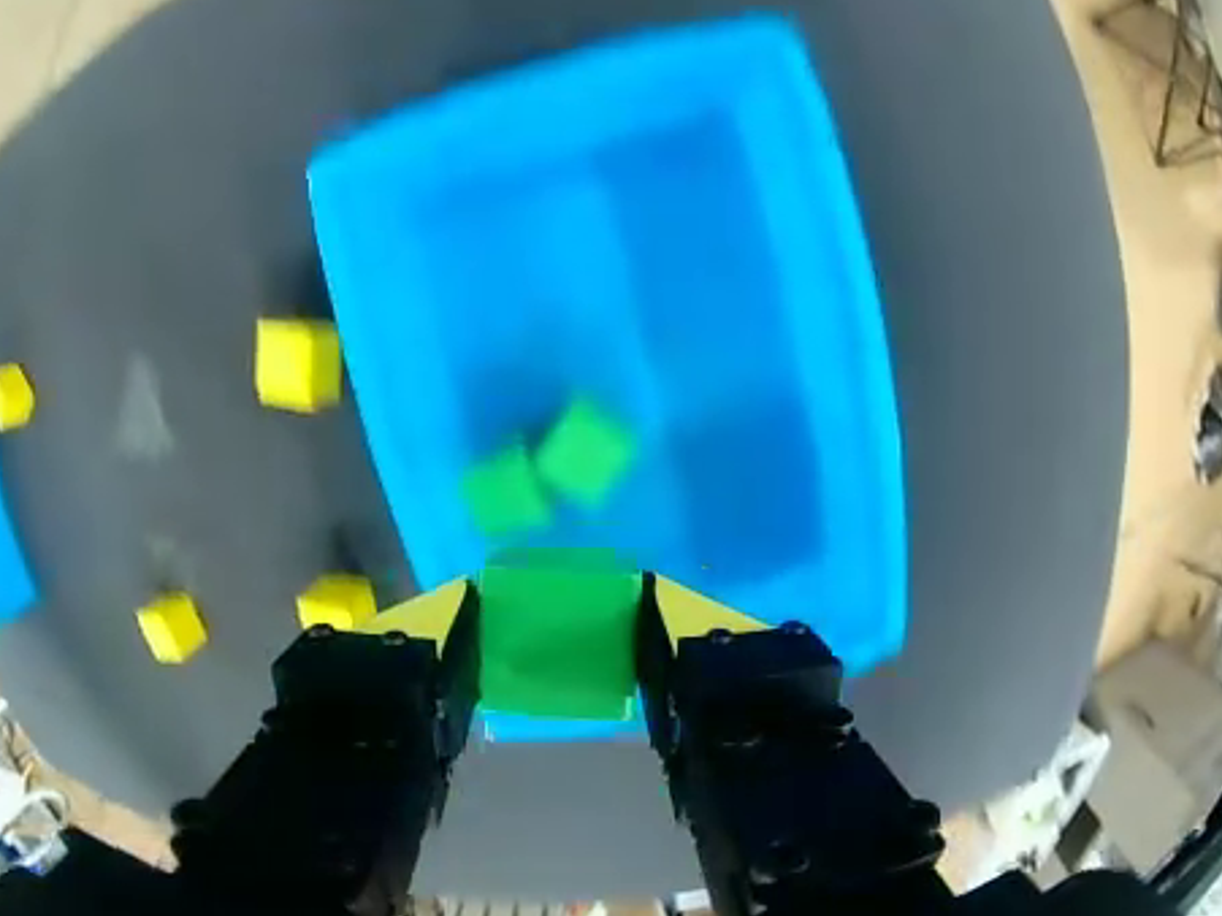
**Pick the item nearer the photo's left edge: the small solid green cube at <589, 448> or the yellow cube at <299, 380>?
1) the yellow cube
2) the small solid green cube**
1)

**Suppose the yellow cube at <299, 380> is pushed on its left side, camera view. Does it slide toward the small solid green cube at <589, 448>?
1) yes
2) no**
1)

